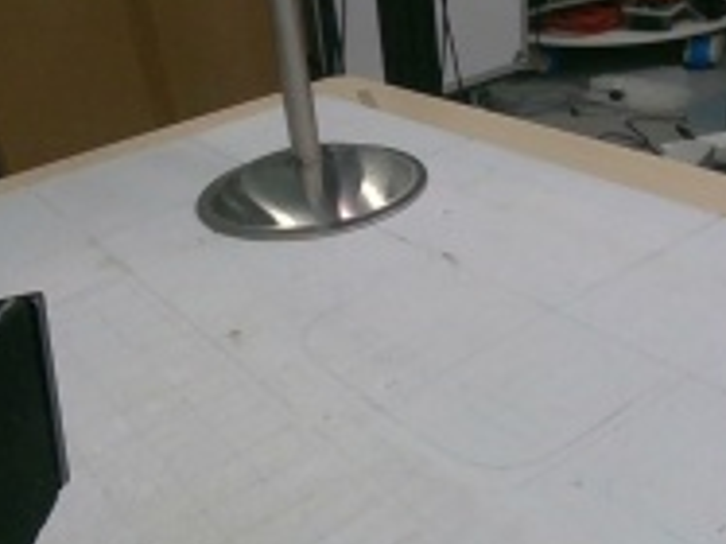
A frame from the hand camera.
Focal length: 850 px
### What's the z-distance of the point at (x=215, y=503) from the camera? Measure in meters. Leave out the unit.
0.296

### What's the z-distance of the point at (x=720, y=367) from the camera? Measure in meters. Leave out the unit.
0.330

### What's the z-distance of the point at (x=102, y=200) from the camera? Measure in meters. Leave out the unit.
0.575

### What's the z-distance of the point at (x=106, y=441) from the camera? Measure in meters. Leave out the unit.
0.336

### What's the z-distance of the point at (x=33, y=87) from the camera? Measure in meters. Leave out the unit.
1.813

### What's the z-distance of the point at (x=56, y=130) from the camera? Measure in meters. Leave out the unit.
1.867

